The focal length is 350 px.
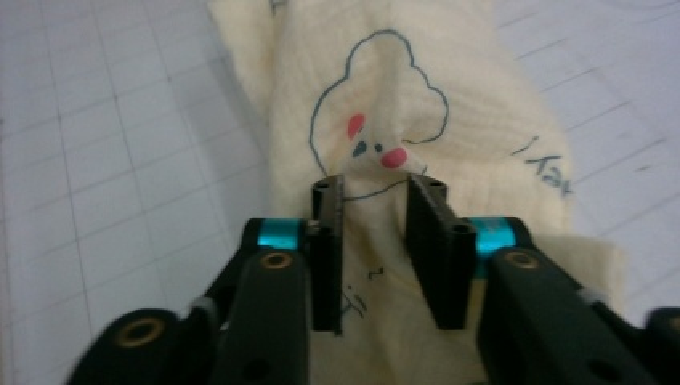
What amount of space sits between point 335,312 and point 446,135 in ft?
0.23

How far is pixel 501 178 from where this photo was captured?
0.345ft

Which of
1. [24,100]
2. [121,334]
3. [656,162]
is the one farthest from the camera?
[24,100]

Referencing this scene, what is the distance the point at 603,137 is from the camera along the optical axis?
5.33 inches

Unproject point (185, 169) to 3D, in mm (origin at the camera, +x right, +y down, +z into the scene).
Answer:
(-60, -9, 134)

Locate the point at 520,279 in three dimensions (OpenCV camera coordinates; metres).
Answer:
(0.032, 0.016, 0.062)

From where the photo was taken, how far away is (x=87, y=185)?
0.435 feet

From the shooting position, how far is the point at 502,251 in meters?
0.07

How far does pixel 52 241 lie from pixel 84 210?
14 millimetres

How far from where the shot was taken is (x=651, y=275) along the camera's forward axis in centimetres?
11.3

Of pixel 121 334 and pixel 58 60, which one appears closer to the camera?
pixel 121 334

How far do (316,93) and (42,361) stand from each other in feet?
0.40

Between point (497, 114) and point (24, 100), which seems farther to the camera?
point (24, 100)

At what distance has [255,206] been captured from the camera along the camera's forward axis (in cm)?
12.2

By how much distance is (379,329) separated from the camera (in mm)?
92

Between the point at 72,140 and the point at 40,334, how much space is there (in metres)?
0.07

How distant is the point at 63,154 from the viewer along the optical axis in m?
0.14
